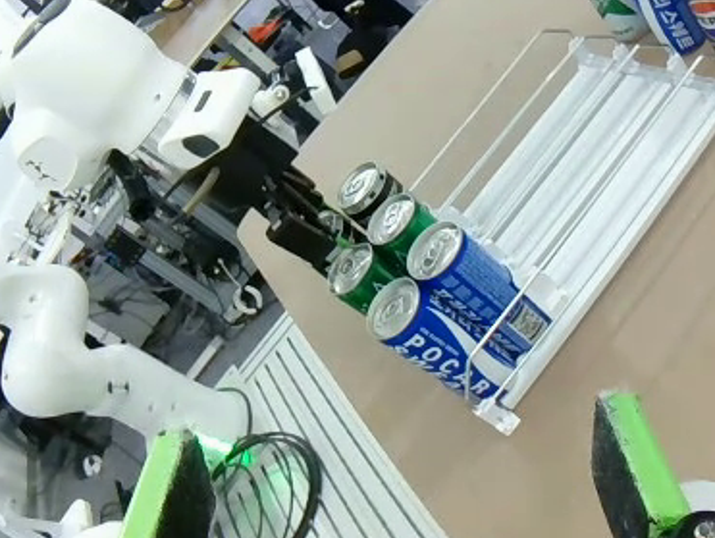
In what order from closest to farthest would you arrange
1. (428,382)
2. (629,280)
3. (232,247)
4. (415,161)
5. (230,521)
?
(629,280), (428,382), (415,161), (230,521), (232,247)

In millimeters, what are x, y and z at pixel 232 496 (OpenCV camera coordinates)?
(-198, 347, 1034)

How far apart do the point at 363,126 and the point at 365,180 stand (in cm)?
43.5

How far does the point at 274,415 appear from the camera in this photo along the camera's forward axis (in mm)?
1071

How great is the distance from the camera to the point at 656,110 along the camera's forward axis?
24.43 inches

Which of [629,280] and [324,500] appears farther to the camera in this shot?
[324,500]

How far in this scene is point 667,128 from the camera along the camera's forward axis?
0.598 m

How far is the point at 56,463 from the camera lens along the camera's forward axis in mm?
3515

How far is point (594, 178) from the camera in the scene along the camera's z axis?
0.635 meters

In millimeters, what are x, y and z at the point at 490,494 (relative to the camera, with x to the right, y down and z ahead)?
(104, 183, 542)

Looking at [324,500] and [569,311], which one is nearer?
[569,311]

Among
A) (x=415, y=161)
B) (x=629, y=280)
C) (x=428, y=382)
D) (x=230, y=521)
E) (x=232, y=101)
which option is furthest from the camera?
(x=230, y=521)

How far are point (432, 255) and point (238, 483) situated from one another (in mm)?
660

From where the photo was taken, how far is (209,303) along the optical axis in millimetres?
2920

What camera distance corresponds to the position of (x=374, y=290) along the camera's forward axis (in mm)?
590

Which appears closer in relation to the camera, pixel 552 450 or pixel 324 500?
pixel 552 450

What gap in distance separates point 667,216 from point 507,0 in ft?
1.754

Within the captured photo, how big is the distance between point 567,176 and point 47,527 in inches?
45.98

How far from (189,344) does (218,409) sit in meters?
2.185

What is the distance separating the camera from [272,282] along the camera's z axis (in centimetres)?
98.6

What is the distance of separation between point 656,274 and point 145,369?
74.5cm

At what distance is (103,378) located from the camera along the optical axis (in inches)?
37.48

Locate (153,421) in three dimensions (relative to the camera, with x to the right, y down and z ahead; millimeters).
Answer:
(-309, 227, 1012)
